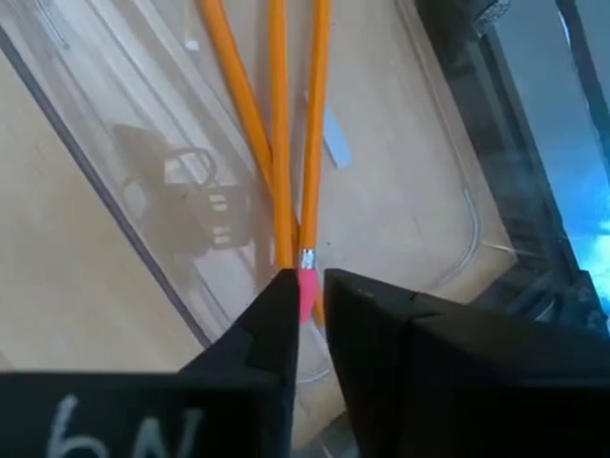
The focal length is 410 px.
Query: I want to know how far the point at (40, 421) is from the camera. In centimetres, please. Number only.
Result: 3.3
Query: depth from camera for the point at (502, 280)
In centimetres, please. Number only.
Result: 25.0
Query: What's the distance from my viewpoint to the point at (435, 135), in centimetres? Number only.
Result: 21.8
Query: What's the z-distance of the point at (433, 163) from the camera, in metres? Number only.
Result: 0.219
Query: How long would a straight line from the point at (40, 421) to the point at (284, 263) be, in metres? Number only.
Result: 0.147
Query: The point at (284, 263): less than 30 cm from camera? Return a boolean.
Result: true
